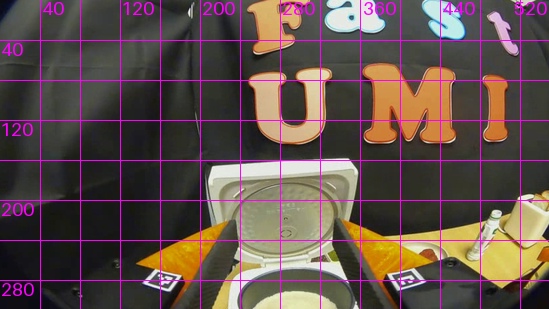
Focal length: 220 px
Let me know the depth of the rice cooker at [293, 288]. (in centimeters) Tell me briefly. About 41.1 cm.
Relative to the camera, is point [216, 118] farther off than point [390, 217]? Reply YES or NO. YES.
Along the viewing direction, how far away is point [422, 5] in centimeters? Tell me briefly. 46.4 cm from the camera.
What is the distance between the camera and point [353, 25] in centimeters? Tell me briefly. About 62.1 cm.
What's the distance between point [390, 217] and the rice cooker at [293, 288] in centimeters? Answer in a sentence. That's roughly 51.8 cm.
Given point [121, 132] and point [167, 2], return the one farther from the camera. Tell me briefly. Probably point [167, 2].
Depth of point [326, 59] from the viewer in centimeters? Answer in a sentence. Its depth is about 70.0 cm.
